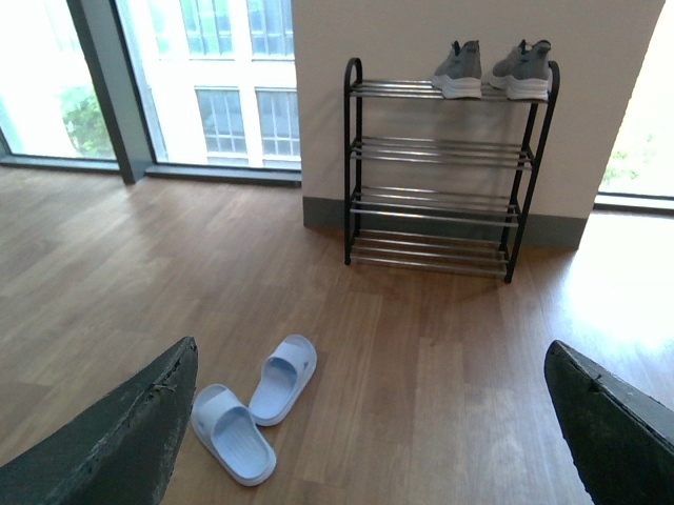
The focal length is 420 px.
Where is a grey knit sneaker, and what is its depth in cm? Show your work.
Location: (457, 76)
Endpoints: (456, 41), (456, 98)
Span in pixels = 98 − 41 = 57 px
Physical span ≈ 12.7 cm
Distance from the camera = focal length × physical span / span in pixels = 420 × 12.7 / 57 = 93.6 cm
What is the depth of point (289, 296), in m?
1.047
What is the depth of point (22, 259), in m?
1.189
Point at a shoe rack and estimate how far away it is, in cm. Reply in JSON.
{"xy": [363, 228], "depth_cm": 133.6}
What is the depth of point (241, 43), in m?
1.637
